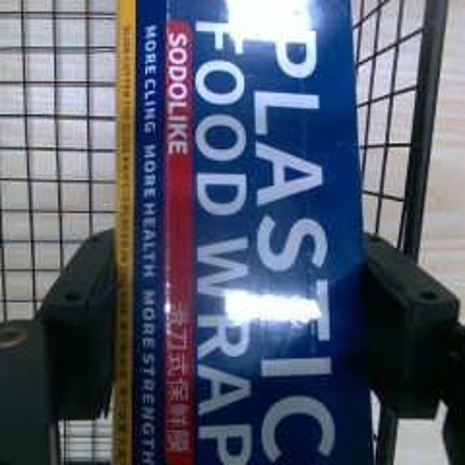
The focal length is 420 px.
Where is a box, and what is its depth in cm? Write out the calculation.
Location: (243, 390)
Opposite edges: (117, 232), (361, 232)
Size in the image = 361 - 117 = 244 px
True size ~ 4.6 cm
Depth = focal length * true size / size in the image = 420 * 4.6 / 244 = 7.9 cm
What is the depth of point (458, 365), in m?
0.069
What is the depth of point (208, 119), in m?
0.076
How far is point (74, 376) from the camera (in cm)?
7.3
